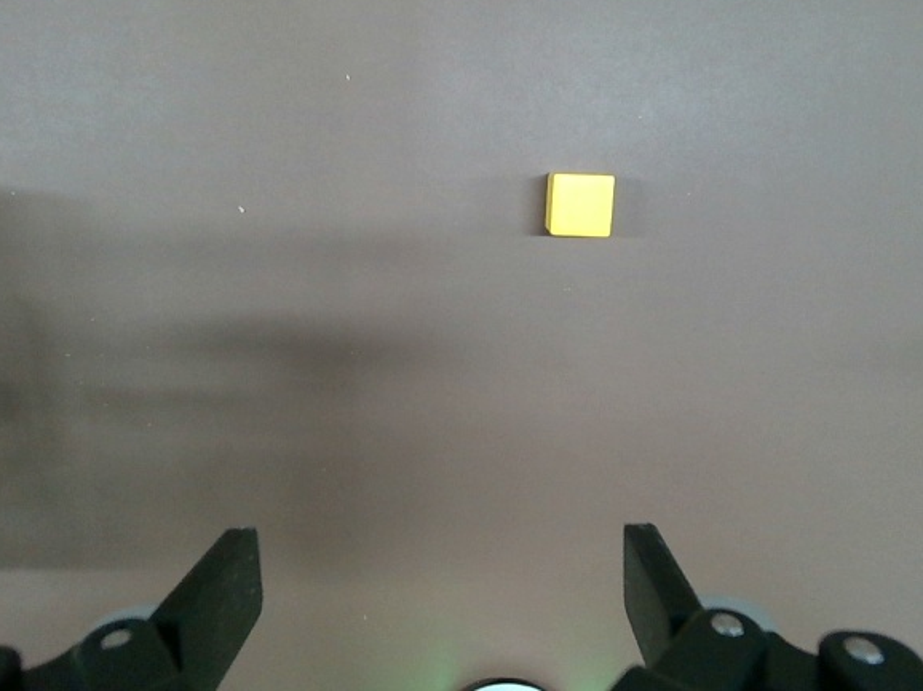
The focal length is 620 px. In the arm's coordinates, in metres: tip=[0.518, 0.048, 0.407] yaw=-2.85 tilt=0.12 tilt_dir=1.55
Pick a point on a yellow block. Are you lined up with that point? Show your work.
Yellow block: pixel (580, 200)
Where the gripper would land: (483, 272)
Offset right in the picture: about 0.082 m
Offset up in the picture: about 0.067 m
Picture right, in the arm's axes = (cos(yaw), sin(yaw)) = (cos(-2.85), sin(-2.85)) = (-0.958, -0.287)
Picture up, in the arm's axes = (-sin(yaw), cos(yaw)) = (0.287, -0.958)
Move = offset right * picture right + offset up * picture up = 0.082 * (-0.958, -0.287) + 0.067 * (0.287, -0.958) = (-0.059, -0.088) m
Target = tip + move = (0.518, 0.048) + (-0.059, -0.088) = (0.459, -0.040) m
Distance to move = sqrt((-0.059)^2 + (-0.088)^2) = 0.106 m
Lined up (within 0.02 m)? 0.106 >= 0.02, so no
